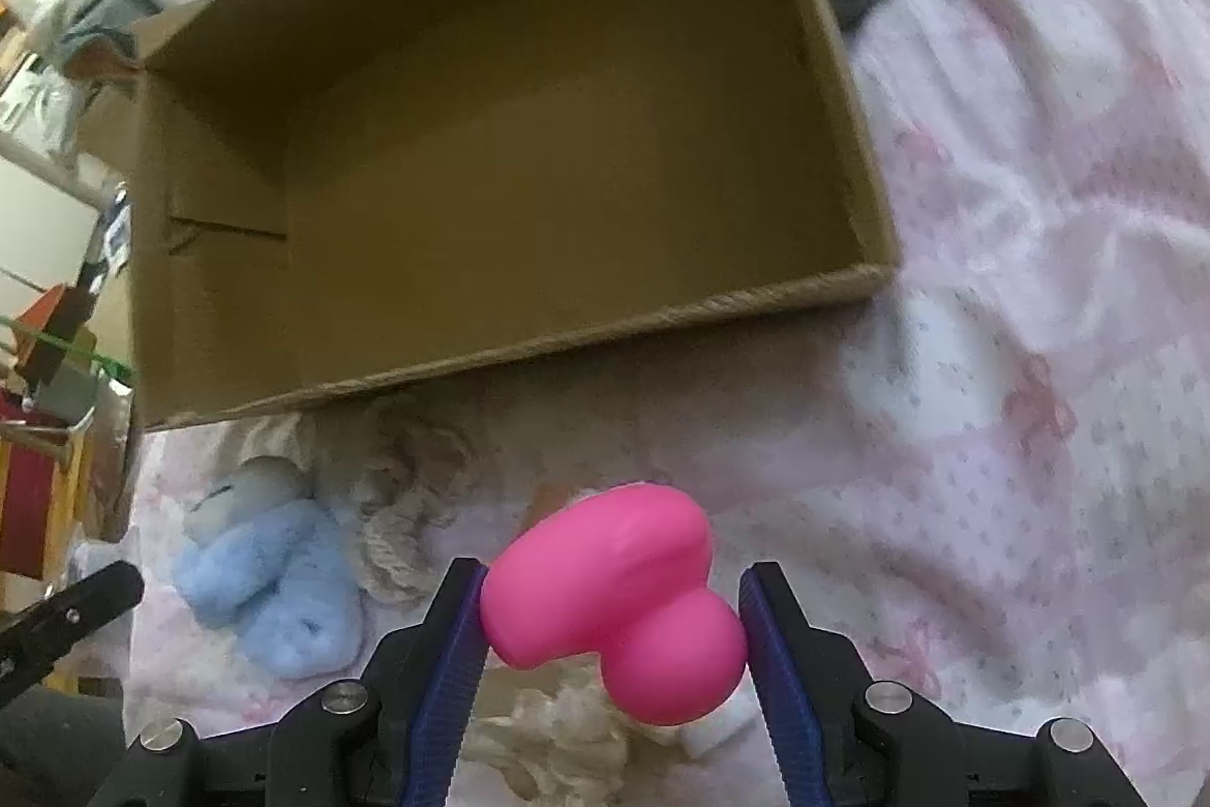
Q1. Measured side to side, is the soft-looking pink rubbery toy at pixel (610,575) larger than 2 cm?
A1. Yes.

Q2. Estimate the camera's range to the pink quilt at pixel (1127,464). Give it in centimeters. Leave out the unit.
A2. 14.3

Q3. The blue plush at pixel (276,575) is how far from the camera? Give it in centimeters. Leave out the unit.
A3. 23.0

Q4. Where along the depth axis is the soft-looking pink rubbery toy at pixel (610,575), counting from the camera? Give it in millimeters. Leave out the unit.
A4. 99

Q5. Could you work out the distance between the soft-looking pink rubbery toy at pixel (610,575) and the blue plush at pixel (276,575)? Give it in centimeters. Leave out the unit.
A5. 19.6

